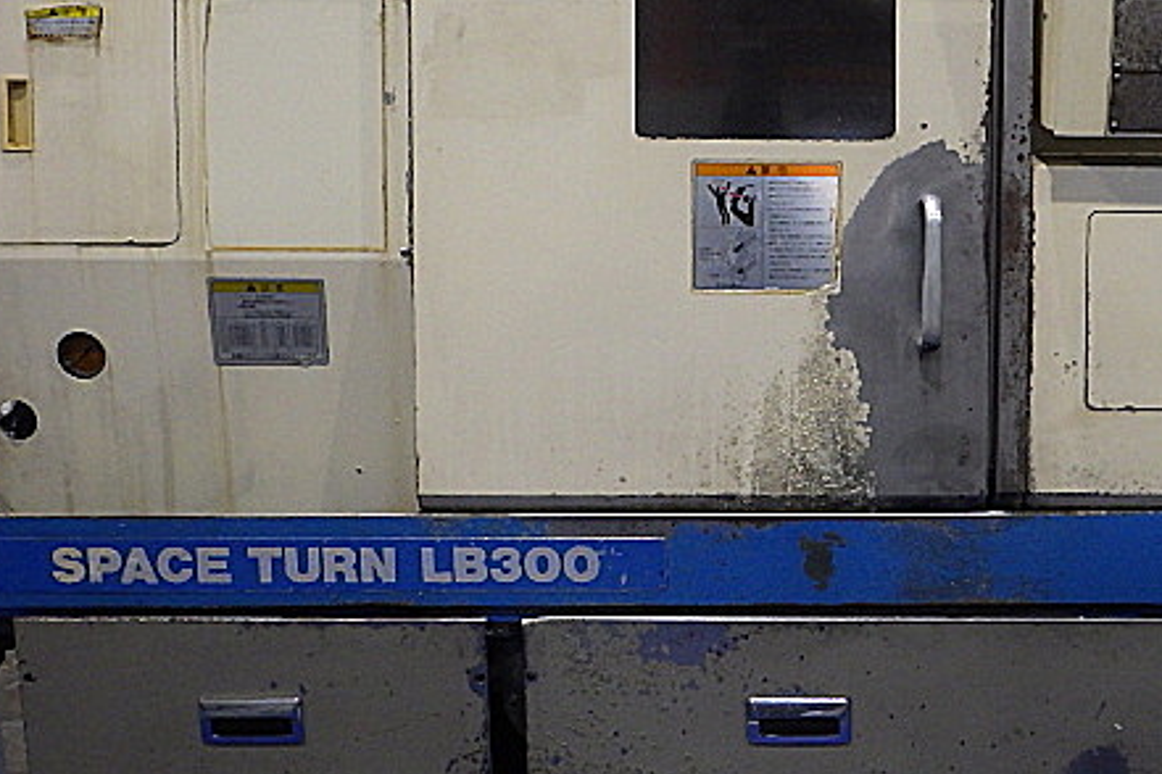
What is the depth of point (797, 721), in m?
1.949
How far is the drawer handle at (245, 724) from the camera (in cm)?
196.4
